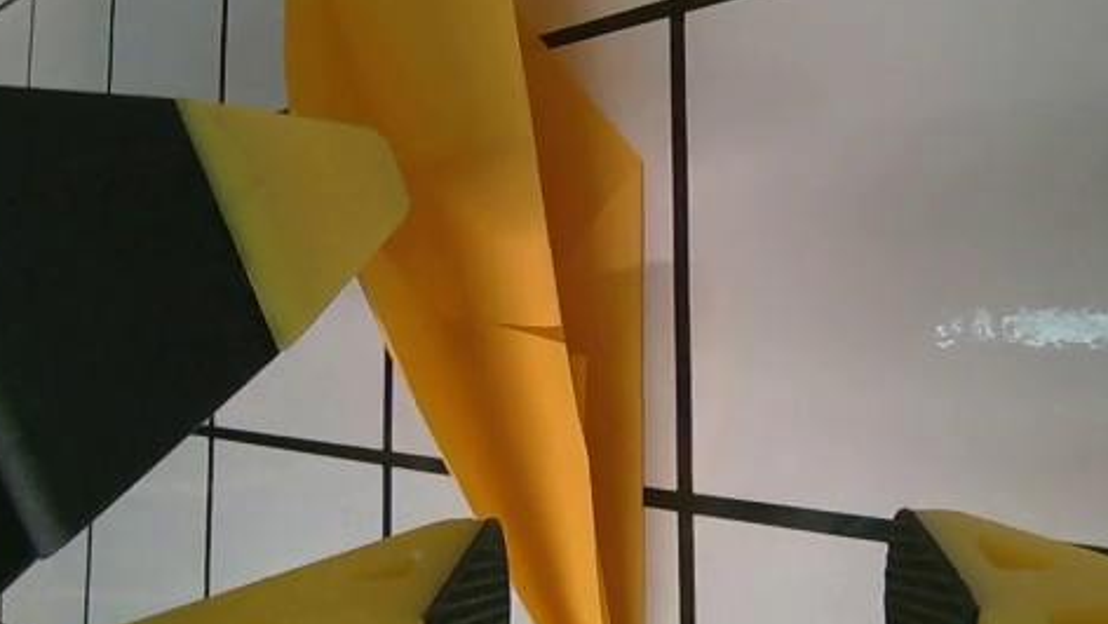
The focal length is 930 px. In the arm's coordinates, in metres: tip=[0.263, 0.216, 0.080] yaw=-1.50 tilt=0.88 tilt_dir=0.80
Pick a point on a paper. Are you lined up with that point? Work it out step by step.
Paper: at (503, 292)
Where the gripper would land if lowered straight down: (975, 483)
Offset right in the picture ≈ -0.086 m
Offset up in the picture ≈ 0.034 m
Picture right, in the arm's axes = (cos(yaw), sin(yaw)) = (cos(-1.50), sin(-1.50)) = (0.071, -0.997)
Picture up, in the arm's axes = (-sin(yaw), cos(yaw)) = (0.997, 0.071)
Move = offset right * picture right + offset up * picture up = -0.086 * (0.071, -0.997) + 0.034 * (0.997, 0.071) = (0.028, 0.088) m
Target = tip + move = (0.263, 0.216) + (0.028, 0.088) = (0.291, 0.304) m
Distance to move = sqrt(0.028^2 + 0.088^2) = 0.092 m
Lined up (within 0.02 m)? 0.092 >= 0.02, so no
